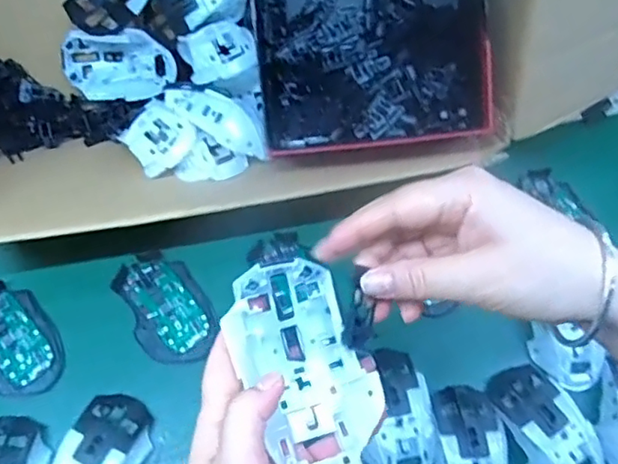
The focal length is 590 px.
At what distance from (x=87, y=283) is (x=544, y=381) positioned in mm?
442

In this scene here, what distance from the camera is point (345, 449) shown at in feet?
1.00

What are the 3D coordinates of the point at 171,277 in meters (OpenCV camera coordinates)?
(-0.135, 0.045, 0.580)

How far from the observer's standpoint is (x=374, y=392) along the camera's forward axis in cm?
30.8

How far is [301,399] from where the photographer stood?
326 millimetres

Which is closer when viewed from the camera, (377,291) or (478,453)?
(377,291)

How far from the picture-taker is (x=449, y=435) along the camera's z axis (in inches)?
20.21

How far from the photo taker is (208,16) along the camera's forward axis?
0.56 meters

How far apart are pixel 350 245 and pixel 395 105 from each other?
26.5cm

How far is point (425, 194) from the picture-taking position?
27.9 cm

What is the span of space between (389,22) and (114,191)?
0.33m

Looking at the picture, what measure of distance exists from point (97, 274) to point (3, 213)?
10.6 cm

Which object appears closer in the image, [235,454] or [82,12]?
[235,454]

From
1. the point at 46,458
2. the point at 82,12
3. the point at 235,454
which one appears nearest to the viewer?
the point at 235,454

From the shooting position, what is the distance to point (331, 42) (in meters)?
0.55

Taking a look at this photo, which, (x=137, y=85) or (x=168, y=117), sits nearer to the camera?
(x=168, y=117)

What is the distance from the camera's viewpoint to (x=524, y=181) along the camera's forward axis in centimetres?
64.5

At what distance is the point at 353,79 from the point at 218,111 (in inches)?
4.98

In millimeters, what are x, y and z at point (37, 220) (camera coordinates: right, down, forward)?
(-267, -12, 576)

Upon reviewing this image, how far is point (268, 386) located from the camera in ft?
0.94

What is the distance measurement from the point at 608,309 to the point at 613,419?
334 mm

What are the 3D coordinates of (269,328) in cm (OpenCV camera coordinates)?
(-2.2, 5.4, 33.3)

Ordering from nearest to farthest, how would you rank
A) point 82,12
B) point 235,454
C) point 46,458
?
point 235,454 < point 46,458 < point 82,12
